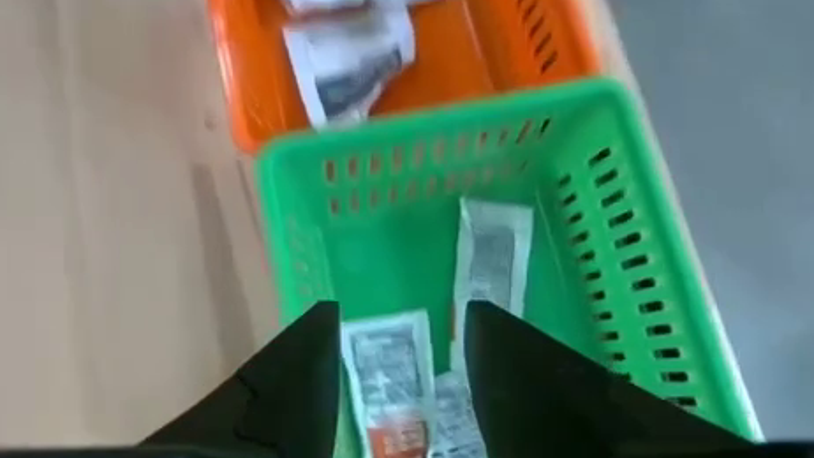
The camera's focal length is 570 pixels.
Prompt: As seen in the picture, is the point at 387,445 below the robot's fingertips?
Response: Yes.

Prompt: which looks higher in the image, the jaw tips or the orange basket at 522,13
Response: The orange basket at 522,13 is higher in the image.

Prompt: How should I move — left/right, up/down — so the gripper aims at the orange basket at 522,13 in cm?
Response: 4.8 cm right and 5.5 cm up, then it's aligned.

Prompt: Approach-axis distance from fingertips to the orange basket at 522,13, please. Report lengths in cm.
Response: 12.1 cm along the approach axis.

